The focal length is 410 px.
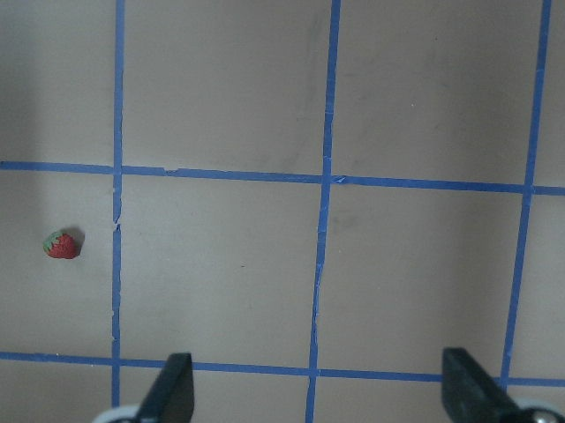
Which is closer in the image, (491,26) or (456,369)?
(456,369)

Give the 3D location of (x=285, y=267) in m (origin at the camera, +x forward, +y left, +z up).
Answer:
(0.491, -0.002, -0.065)

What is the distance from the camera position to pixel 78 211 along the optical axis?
484 millimetres

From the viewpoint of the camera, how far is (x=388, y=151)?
1.555 feet

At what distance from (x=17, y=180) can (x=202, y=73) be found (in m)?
0.252

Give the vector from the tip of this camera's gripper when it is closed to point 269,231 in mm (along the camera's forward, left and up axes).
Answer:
(326, 29, 36)

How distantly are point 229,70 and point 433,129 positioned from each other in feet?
0.796

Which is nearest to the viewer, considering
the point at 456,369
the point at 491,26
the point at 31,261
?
the point at 456,369

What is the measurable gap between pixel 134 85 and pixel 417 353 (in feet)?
1.519

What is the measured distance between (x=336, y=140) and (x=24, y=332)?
0.446 metres

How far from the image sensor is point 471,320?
0.497 meters

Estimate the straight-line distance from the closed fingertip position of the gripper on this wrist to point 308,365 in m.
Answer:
0.370

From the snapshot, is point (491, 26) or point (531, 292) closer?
point (491, 26)

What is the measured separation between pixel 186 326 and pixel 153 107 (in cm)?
26.4

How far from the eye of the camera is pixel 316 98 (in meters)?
0.468

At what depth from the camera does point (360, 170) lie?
47.7 cm

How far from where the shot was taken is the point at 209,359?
50.5cm

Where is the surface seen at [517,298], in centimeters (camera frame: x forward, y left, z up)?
(49.4, -28.3, -10.3)

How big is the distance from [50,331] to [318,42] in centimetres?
47.1

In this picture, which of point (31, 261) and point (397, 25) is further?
point (31, 261)

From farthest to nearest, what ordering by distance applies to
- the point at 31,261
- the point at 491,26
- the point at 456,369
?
the point at 31,261 → the point at 491,26 → the point at 456,369

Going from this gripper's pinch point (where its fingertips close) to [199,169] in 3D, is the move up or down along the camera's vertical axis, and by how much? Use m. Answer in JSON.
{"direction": "up", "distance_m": 0.109}

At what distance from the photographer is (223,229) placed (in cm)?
48.6

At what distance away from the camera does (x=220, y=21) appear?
45.8 cm

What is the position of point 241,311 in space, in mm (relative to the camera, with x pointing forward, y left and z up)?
(498, 51, -120)

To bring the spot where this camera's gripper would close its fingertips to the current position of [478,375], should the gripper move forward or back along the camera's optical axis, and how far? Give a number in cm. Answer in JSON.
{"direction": "back", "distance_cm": 3.8}

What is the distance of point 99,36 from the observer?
461 mm
